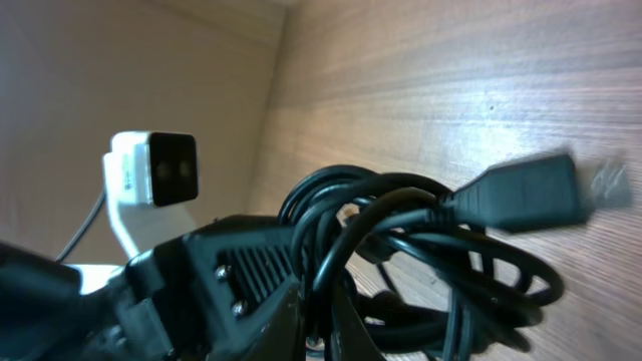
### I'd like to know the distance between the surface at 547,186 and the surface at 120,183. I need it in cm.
18.9 centimetres

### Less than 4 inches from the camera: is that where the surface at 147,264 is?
nope

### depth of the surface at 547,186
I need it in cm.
8.8 centimetres

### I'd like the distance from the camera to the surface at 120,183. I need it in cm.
17.4 centimetres

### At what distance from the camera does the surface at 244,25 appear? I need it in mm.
855 millimetres

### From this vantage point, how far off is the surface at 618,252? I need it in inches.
8.8 inches

